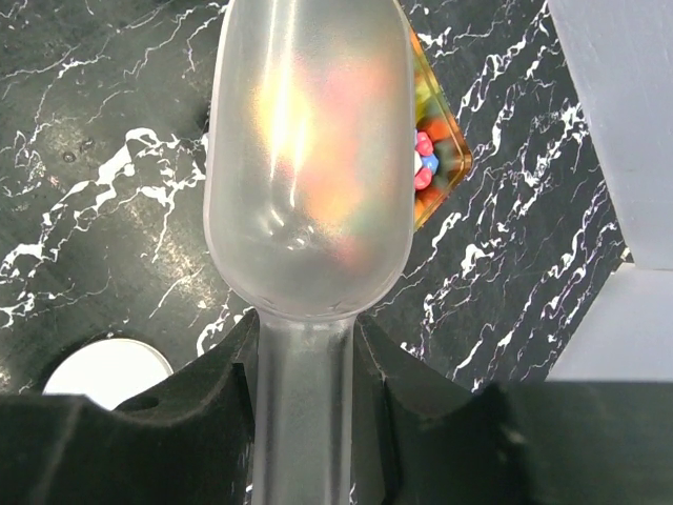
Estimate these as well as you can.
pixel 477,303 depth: 0.525 meters
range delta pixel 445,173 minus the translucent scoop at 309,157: 0.314 meters
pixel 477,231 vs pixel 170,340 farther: pixel 477,231
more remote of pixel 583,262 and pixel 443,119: pixel 583,262
